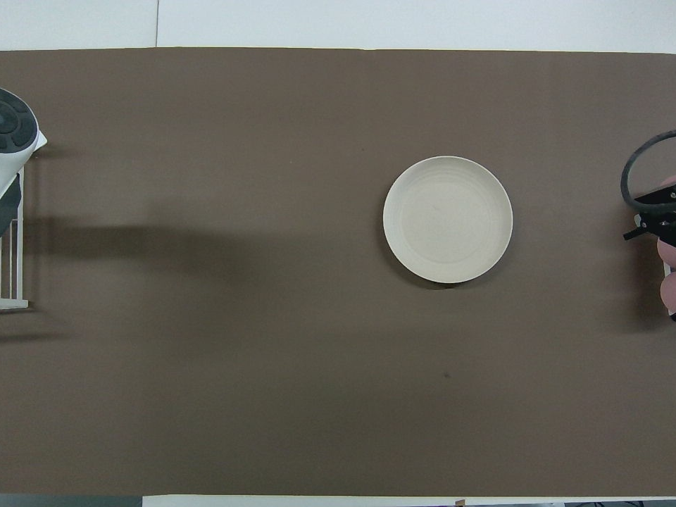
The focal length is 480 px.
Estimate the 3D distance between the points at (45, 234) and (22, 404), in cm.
29.4
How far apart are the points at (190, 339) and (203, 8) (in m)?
0.62
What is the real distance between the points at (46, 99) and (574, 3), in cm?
100.5
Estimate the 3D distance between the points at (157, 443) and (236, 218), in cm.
40.6
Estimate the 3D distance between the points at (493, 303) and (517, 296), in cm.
4.4
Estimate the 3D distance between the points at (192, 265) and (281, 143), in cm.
27.1
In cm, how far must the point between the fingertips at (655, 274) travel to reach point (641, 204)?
8.8
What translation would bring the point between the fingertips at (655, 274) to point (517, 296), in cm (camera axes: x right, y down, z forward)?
-2.3, 5.5, 35.4
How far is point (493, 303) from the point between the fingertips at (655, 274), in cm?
36.4
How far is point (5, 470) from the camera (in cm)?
81.3
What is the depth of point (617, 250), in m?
0.85
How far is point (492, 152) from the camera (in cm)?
88.0
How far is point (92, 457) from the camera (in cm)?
81.2
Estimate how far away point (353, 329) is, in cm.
84.3
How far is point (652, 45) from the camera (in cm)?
90.3
